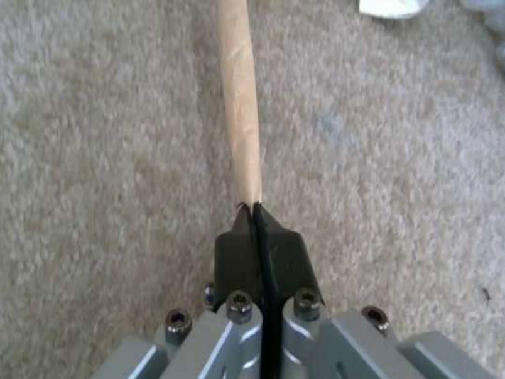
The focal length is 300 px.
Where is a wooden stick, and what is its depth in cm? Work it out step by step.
Pixel: (240, 114)
Edge pixels: (224, 103), (257, 100)
Apparent size = sqrt((257 - 224)^2 + (103 - 100)^2) = 33 px
Real size: about 1.7 cm
Distance from the camera = focal length * real size / apparent size = 300 * 1.7 / 33 = 15.5 cm
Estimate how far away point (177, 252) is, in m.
0.141
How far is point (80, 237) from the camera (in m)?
0.131
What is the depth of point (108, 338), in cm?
12.2
